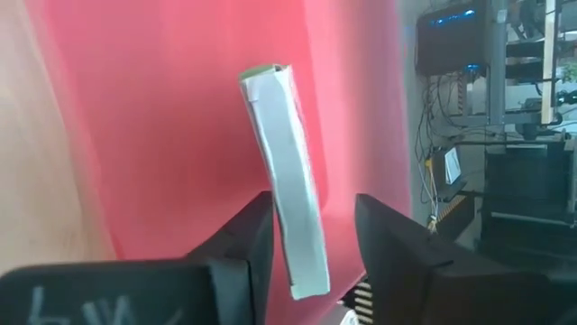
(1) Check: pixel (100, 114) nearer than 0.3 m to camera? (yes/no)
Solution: yes
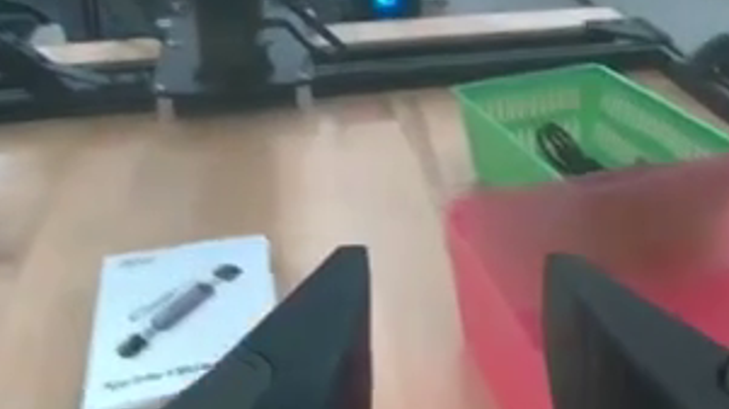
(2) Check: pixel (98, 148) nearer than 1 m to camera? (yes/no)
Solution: yes
